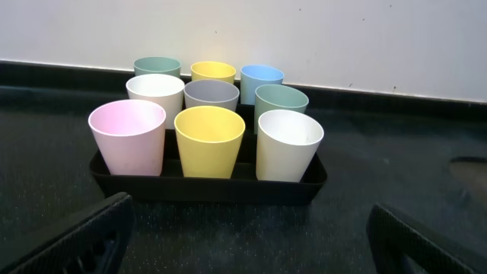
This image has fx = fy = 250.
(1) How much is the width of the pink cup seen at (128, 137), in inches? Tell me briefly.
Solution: 2.6 inches
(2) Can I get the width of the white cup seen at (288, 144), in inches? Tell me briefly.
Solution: Around 2.5 inches across.
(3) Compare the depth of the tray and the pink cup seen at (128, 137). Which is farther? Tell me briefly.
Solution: The tray is the farther one.
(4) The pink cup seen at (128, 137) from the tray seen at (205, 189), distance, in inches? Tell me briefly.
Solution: That's roughly 3.7 inches.
